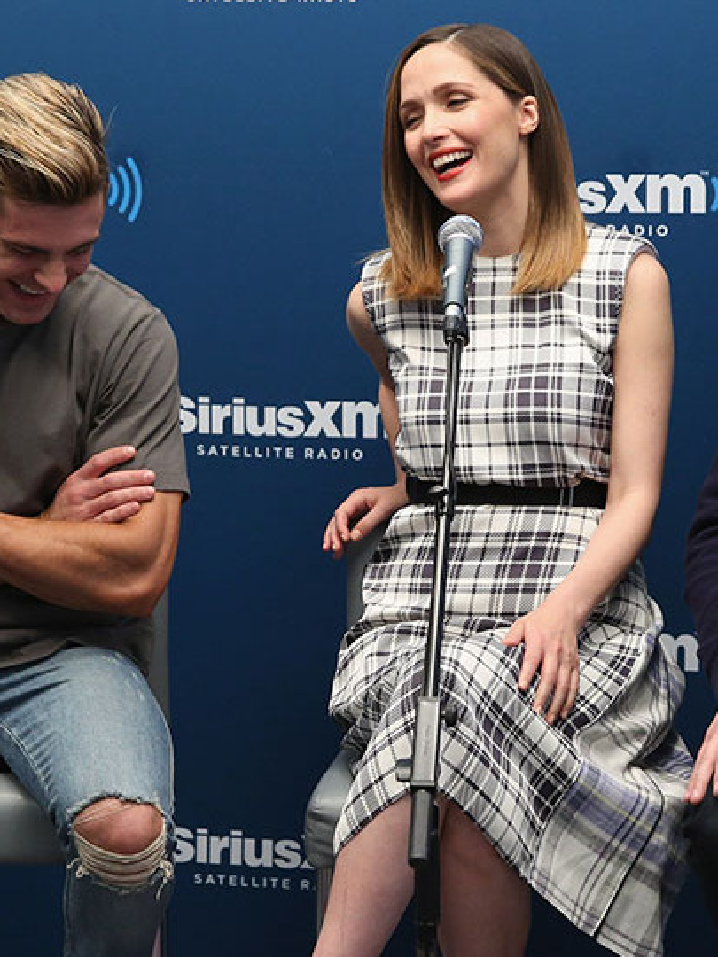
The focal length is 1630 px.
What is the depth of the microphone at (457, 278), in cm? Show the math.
Opposite edges: (458, 215), (466, 336)
True span parallel to the image plane ≈ 15.0 cm
Apparent span = sqrt((466 - 458)^2 + (336 - 215)^2) = 121 px
Distance from the camera = focal length * true span / apparent span = 1630 * 15.0 / 121 = 202.1 cm
